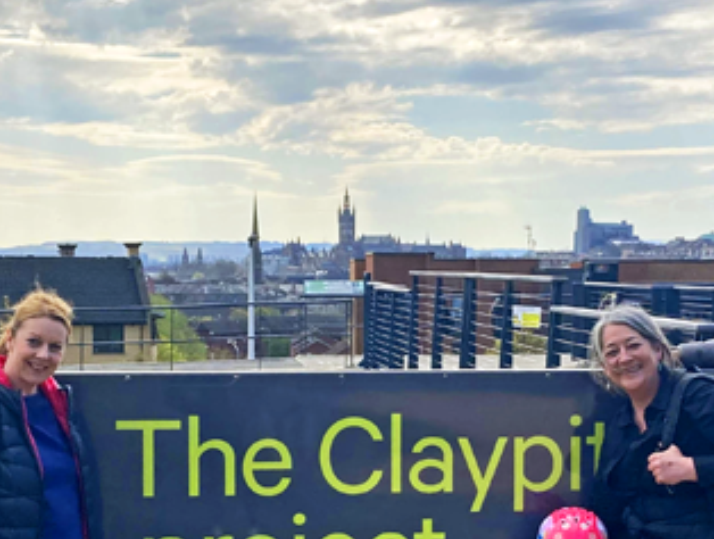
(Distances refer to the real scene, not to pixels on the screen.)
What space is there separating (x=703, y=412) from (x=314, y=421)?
1.24 m

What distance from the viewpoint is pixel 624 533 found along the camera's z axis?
4.41 m

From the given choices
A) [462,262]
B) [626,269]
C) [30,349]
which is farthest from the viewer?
[626,269]

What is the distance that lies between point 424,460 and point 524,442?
0.36m

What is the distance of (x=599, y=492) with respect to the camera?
442 cm

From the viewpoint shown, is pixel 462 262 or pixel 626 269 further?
pixel 626 269

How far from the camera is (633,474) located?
4251 millimetres

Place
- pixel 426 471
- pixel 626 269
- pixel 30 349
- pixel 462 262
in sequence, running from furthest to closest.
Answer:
pixel 626 269, pixel 462 262, pixel 426 471, pixel 30 349

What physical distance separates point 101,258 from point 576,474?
209 ft

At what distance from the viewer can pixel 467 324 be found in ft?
38.4

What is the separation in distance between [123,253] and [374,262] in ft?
134

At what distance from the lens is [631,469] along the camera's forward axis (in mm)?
4251

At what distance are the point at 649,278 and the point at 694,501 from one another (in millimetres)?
51436

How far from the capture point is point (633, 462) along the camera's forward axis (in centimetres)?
425

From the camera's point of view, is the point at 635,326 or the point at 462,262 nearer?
the point at 635,326

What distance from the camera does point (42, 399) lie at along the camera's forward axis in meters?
3.88

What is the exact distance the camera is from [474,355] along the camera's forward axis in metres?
11.7

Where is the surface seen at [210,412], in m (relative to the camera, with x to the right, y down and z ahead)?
(-0.49, 0.48, 4.27)

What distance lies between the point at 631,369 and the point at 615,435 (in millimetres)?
283

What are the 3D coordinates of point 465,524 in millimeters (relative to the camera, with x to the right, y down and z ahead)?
(371, 877, 4456)

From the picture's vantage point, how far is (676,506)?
13.9 feet

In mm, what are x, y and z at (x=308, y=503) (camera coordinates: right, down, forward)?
(-164, 792, 4340)

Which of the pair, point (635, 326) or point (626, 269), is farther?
point (626, 269)
